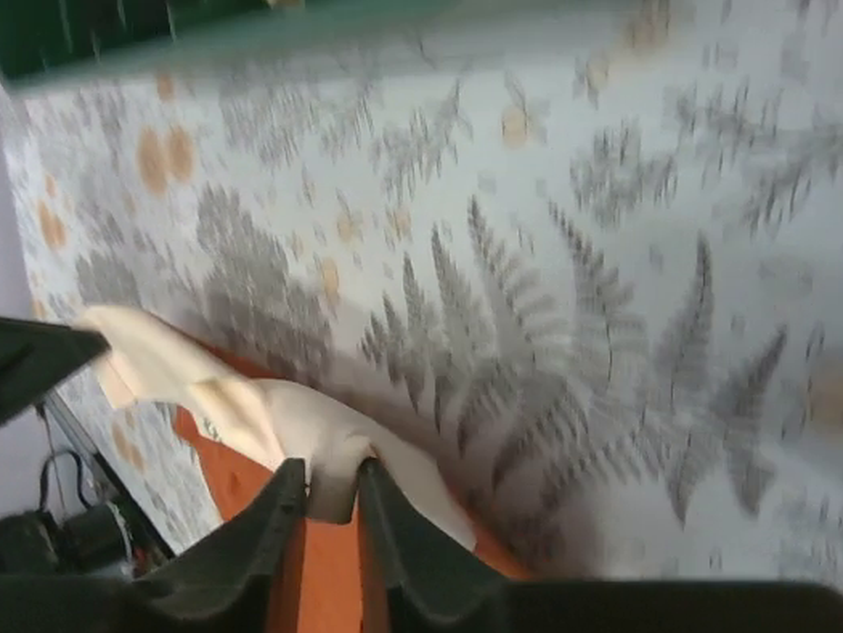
### Compute the distance along the gripper's forward axis from the finger tips to the orange cloth near (331, 590). Tell me briefly.
2.1 inches or so.

### How far do I need to slide sideways to line up with the orange cloth near (331, 590)? Tell me briefly.
About 0.1 inches left, I think.

